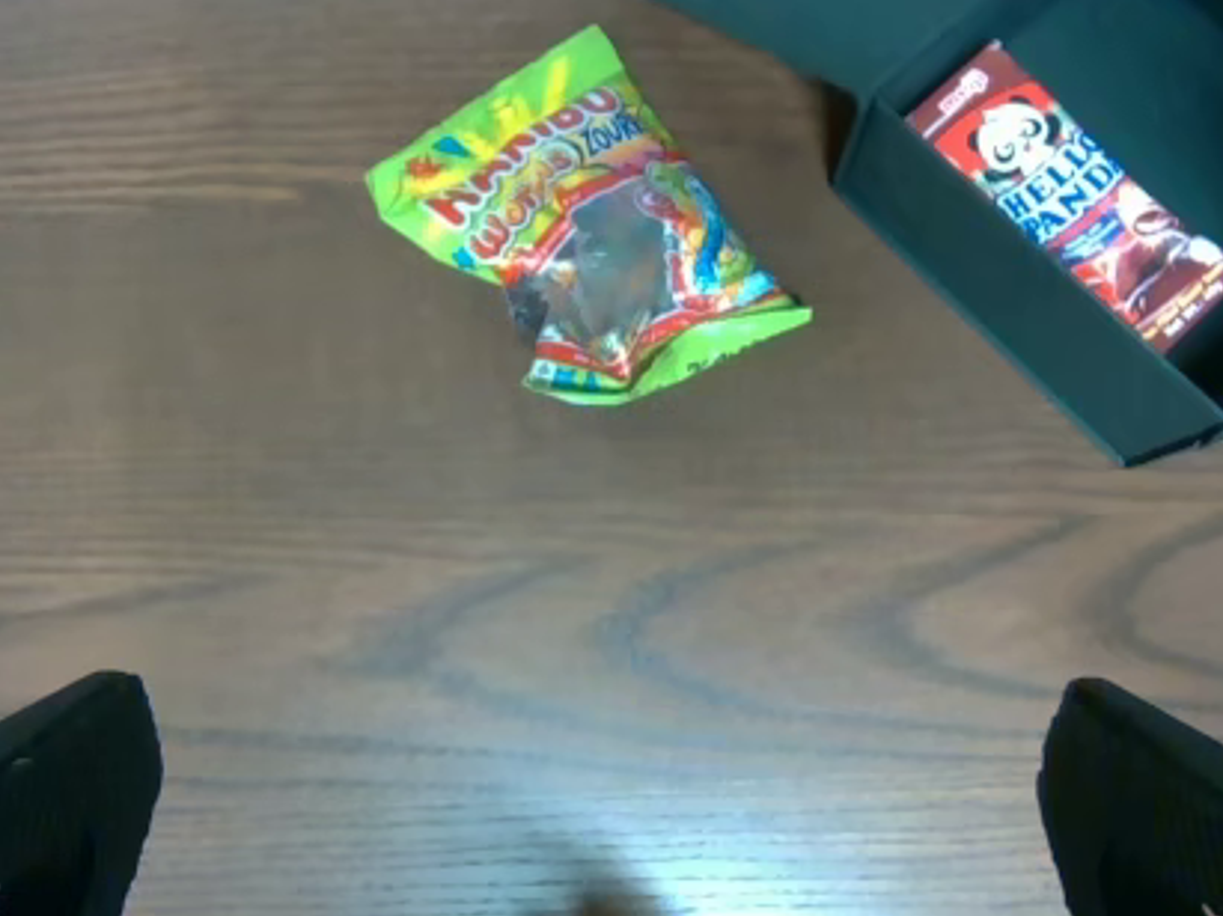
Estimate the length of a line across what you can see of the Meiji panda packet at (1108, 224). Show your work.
Real size ≈ 13.7 cm
Endpoints: (951, 84), (1206, 312)
Size in pixels = √((1206 - 951)² + (312 - 84)²) = 342 px
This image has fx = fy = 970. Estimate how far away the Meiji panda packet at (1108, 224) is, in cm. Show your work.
Depth = focal length · real size / size in pixels = 970 · 13.7 / 342 = 38.9 cm
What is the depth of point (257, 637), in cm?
42.3
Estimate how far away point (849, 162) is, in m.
0.423
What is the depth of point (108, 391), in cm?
45.4
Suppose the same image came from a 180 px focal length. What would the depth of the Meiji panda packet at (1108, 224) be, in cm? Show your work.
Depth = focal length · real size / size in pixels = 180 · 13.7 / 342 = 7.2 cm
